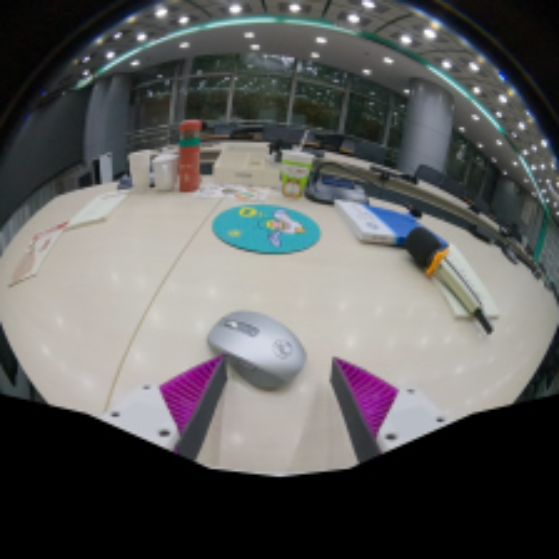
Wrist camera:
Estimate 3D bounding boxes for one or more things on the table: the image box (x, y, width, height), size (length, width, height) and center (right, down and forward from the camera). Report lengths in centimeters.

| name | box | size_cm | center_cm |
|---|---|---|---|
| silver computer mouse | [207, 312, 100, 77] | [8.4, 5.8, 3.2] | [-1.9, 6.8, 19.8] |

